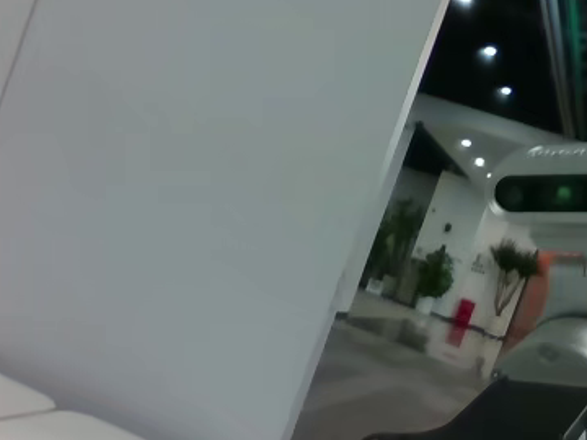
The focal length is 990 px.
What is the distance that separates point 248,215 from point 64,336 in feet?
0.69

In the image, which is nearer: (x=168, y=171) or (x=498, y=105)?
(x=168, y=171)

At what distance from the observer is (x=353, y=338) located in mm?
6107

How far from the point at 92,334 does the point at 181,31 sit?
29.2cm

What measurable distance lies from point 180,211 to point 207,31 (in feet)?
0.55

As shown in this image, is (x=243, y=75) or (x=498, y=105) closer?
(x=243, y=75)

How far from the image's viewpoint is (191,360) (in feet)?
2.93

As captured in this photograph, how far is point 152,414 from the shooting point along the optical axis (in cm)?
89.9

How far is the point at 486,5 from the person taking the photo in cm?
542.5

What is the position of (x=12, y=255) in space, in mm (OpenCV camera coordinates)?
(-267, 33, 951)

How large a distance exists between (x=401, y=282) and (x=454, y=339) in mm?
431

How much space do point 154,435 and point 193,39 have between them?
1.188 ft

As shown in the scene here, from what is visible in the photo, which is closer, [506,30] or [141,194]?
[141,194]

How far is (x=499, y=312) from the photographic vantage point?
18.118 ft

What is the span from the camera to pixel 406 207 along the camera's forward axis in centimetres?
564.6

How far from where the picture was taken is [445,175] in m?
5.60

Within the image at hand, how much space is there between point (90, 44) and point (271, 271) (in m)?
0.28

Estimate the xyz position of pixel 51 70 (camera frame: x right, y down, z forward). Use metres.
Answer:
(-0.230, -0.142, 0.950)

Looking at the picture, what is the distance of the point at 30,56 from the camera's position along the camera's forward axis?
3.141 feet

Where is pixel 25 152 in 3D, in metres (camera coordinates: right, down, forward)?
(-0.256, -0.065, 0.953)

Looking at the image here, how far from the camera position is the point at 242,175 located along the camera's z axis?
0.89 meters
